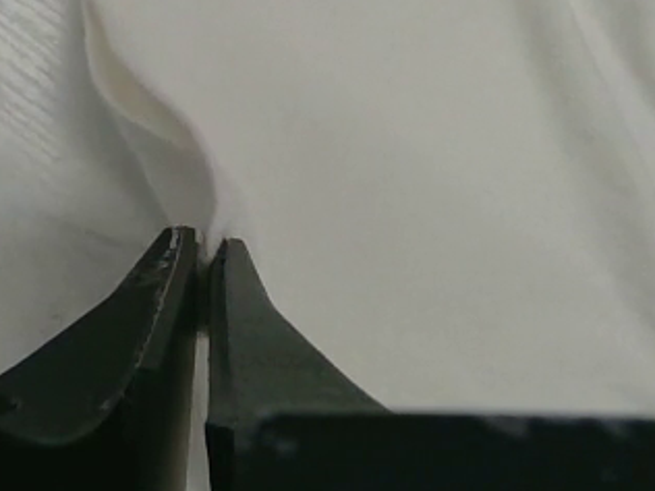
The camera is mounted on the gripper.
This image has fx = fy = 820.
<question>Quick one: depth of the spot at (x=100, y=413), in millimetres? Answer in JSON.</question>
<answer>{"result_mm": 70}</answer>
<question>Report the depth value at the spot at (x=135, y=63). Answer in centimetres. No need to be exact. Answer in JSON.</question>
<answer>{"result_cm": 21}</answer>
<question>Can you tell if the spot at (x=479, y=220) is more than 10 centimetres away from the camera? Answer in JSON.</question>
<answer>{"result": true}</answer>
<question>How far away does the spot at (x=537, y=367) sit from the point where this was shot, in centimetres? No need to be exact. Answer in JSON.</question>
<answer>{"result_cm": 27}</answer>
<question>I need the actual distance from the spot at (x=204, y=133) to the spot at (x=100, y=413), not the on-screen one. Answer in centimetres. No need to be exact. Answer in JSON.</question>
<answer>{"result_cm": 15}</answer>
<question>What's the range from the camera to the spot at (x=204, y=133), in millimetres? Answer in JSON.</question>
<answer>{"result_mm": 217}</answer>
